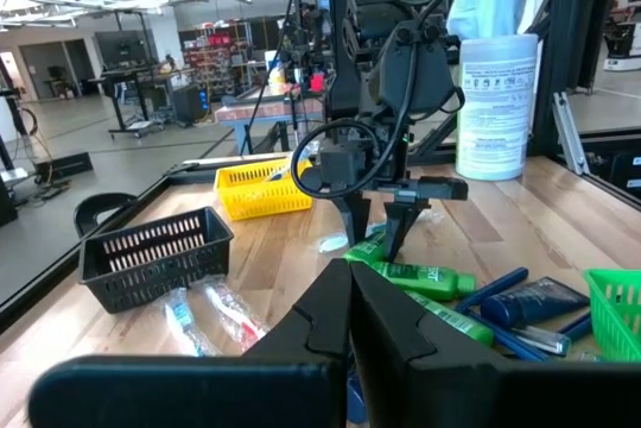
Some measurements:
Along the gripper's forward direction, how far do the fingertips have left to the black tray at (x=189, y=251), in cm? Leave out the unit. -> 27.3
Give the straight-line distance between the green bottle at (x=437, y=283) and the tool tip. I need it in cm. Leave out the unit. -> 27.0
lateral delta fingertips to the black tray at (x=189, y=251)
I need it in cm. Leave out the unit. Count right as positive. -> -14.1
